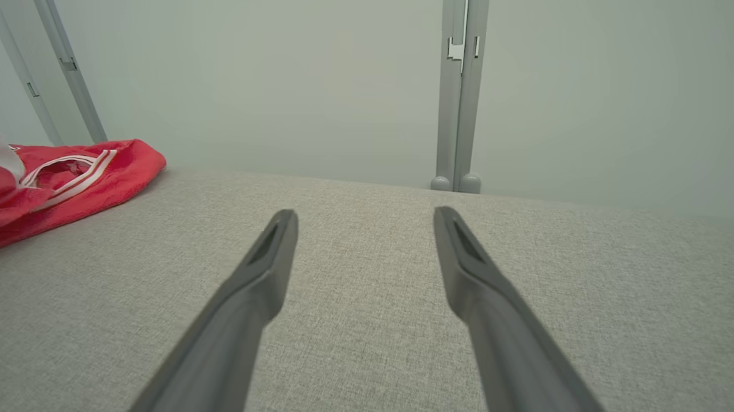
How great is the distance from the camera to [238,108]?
735 millimetres

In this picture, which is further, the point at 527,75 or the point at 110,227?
the point at 527,75

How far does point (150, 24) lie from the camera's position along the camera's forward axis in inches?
27.30

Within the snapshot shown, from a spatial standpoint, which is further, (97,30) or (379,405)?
(97,30)

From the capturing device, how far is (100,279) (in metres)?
0.272

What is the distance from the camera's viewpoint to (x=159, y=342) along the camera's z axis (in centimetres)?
21.8

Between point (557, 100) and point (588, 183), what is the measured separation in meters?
0.165

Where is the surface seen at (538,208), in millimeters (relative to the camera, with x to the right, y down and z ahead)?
(172, 2, 349)

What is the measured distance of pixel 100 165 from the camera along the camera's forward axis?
0.408 m

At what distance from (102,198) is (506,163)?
62.6cm

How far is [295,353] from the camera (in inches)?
8.16

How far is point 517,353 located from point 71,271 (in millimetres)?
359

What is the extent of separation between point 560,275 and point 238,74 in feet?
2.243

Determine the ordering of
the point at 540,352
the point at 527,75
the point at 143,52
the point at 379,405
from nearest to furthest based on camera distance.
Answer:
the point at 540,352, the point at 379,405, the point at 527,75, the point at 143,52

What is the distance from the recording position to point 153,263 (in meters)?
0.286

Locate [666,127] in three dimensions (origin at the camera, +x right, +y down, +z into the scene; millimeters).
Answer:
(472, -123, 536)

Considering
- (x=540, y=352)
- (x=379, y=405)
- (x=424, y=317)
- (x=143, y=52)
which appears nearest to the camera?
(x=540, y=352)

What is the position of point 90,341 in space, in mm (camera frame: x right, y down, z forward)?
(-186, 92, 221)

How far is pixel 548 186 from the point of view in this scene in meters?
0.640

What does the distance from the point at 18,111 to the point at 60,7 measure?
0.267m

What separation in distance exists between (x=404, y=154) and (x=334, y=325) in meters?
0.500

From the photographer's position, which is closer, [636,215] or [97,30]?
[636,215]

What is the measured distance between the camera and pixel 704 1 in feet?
1.462
